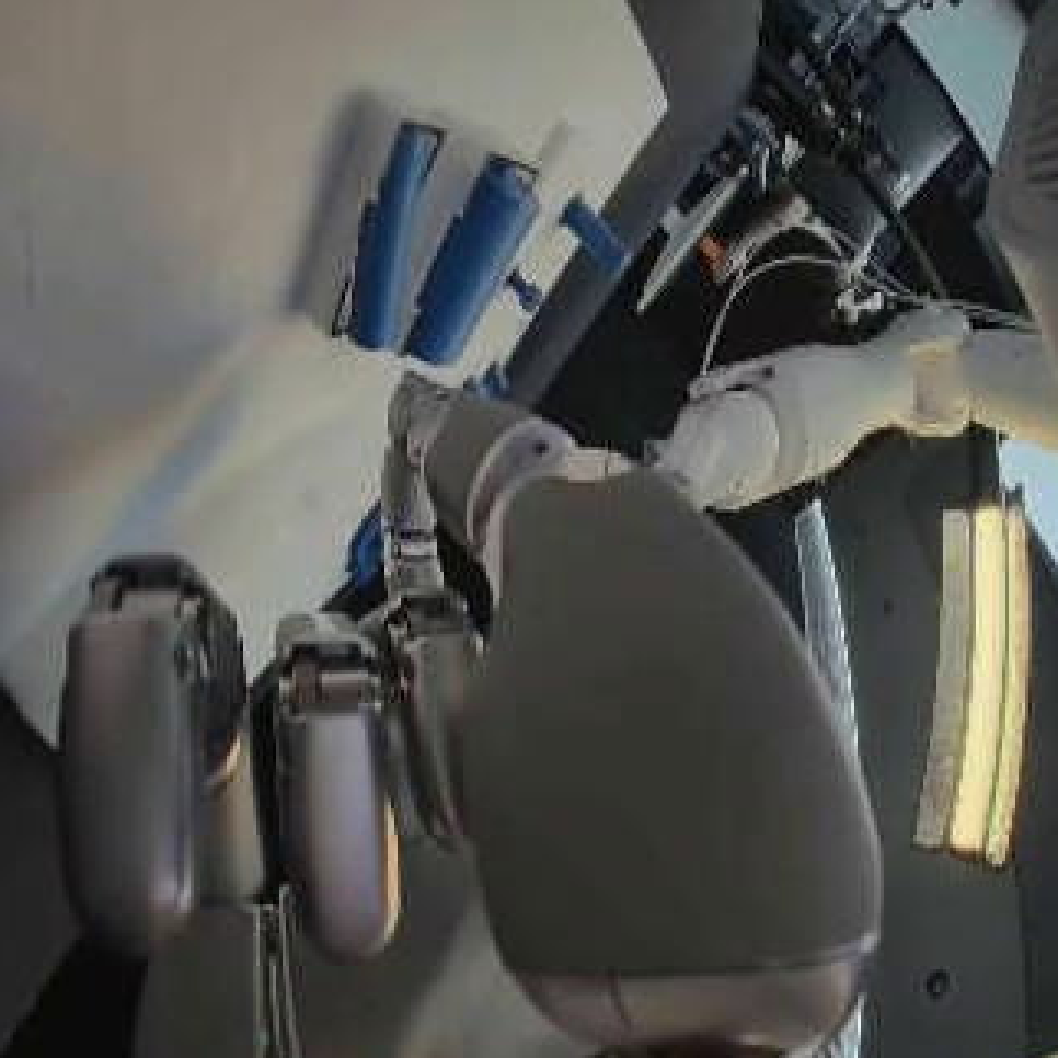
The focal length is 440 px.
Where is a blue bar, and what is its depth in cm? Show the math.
Location: (386, 228)
Edge pixels: (367, 347), (411, 125)
Size in the image = sqrt((411 - 367)**2 + (347 - 125)**2) = 226 px
Actual size ~ 5.2 cm
Distance = focal length * actual size / size in the image = 440 * 5.2 / 226 = 10.1 cm
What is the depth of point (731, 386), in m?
0.389
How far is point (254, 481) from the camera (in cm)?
15.2
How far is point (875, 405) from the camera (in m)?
0.371
